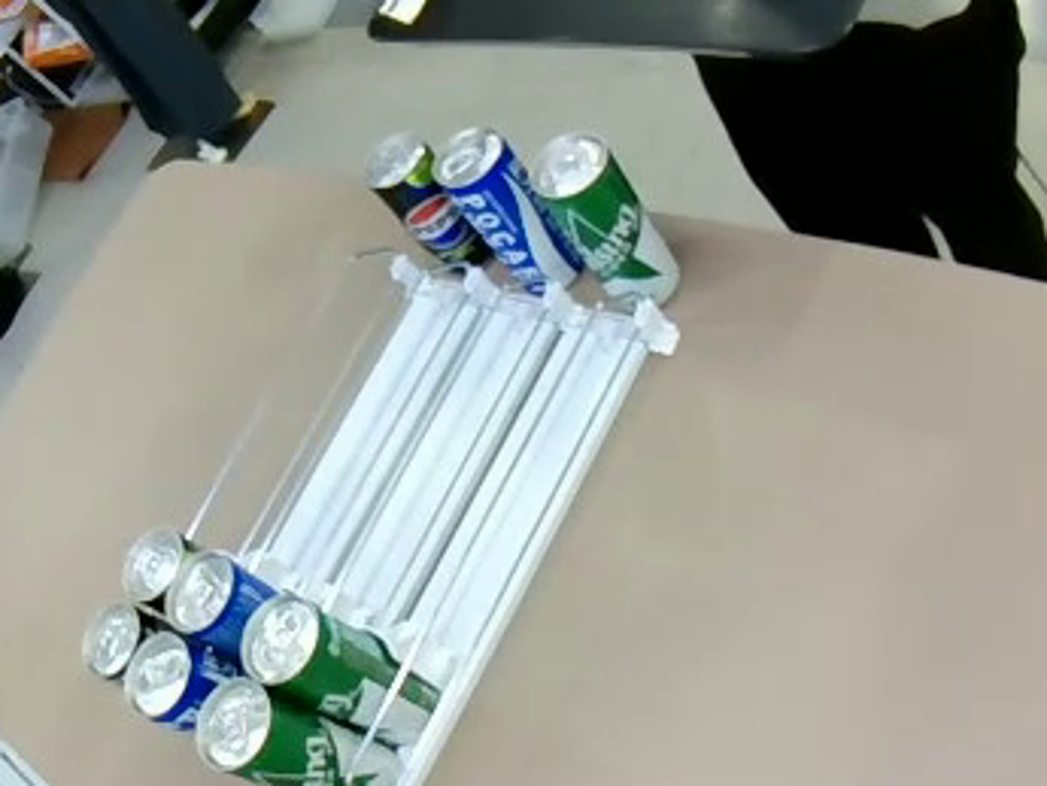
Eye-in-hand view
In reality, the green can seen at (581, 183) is 0.05 m wide.
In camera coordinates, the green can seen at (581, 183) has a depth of 0.63 m.
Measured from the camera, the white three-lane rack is 0.78 m away.
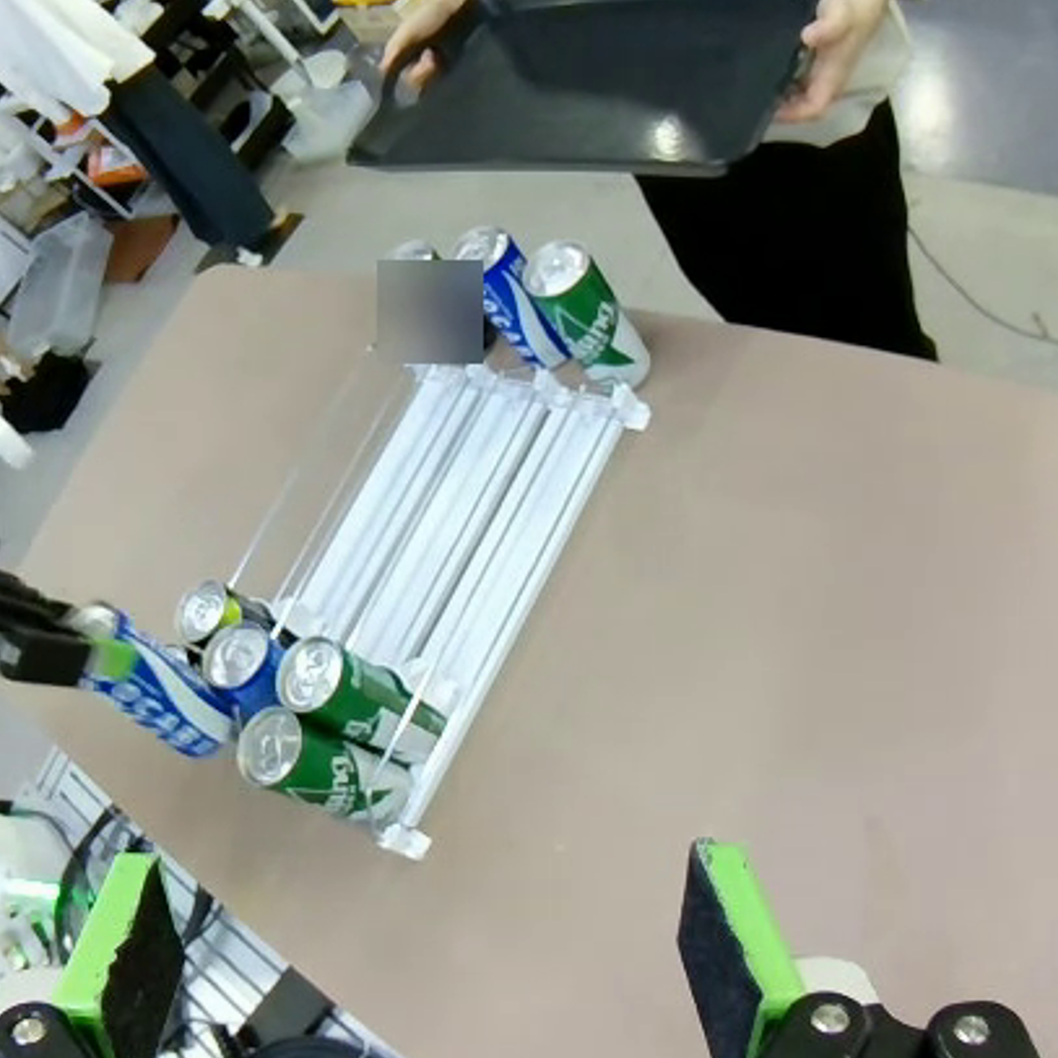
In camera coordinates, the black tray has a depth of 0.62 m.
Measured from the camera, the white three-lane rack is 0.78 m away.
